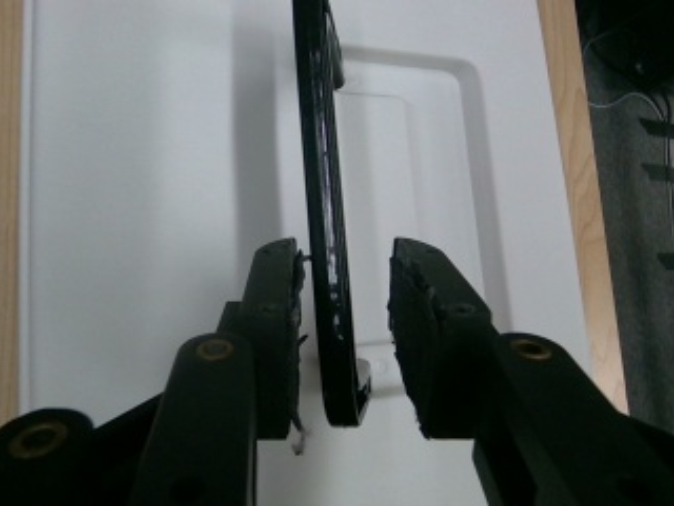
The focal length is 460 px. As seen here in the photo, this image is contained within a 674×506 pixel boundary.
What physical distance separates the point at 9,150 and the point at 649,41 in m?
1.481

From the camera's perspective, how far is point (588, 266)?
0.362 metres

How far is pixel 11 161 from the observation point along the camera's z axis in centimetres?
23.6

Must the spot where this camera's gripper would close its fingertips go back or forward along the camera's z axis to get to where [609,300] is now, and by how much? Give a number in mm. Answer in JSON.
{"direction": "forward", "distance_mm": 252}

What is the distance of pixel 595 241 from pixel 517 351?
34.3 cm

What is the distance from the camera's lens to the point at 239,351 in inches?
2.77

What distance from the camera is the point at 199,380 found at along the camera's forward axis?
0.064 meters

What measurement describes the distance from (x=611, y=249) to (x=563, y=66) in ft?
3.312

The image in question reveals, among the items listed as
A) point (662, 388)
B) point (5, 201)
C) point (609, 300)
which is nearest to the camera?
point (5, 201)

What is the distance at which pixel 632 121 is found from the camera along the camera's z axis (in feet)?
4.329

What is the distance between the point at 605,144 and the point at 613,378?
1117 mm

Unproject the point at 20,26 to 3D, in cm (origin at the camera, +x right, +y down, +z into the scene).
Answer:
(-18.1, -12.9, 24.7)

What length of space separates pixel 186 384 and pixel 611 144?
1468 mm

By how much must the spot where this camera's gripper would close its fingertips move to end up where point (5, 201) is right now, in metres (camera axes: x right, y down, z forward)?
(-0.179, -0.036, 0.119)

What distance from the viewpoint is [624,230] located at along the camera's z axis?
4.121 feet

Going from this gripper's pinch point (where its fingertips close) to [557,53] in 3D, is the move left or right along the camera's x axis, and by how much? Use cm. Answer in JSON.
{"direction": "right", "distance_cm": 17.7}

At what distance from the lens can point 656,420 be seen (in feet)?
3.931

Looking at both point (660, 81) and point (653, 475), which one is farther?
point (660, 81)

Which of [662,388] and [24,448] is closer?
[24,448]

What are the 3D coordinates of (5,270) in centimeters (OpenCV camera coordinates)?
(-17.4, 0.9, 22.7)

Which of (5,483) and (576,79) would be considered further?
(576,79)

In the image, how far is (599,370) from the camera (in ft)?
1.151

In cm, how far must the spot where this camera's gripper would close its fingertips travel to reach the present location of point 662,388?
142.8

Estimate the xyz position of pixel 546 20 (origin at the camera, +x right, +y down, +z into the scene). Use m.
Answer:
(0.171, -0.190, 0.383)

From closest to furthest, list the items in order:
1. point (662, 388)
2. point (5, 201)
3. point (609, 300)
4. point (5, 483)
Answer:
point (5, 483), point (5, 201), point (609, 300), point (662, 388)

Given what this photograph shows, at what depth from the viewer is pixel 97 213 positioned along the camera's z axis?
17.6 centimetres

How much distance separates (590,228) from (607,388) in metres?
0.121
